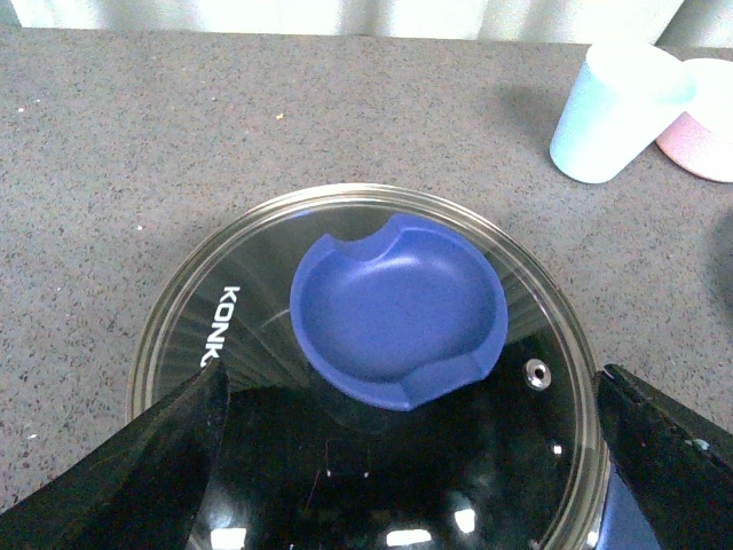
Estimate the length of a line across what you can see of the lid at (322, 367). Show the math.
Physical size: about 16.7 cm
Edges: (135, 367), (592, 367)
Apparent size = 592 - 135 = 457 px
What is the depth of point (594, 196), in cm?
35.5
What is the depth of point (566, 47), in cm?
47.8
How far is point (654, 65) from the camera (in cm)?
32.9
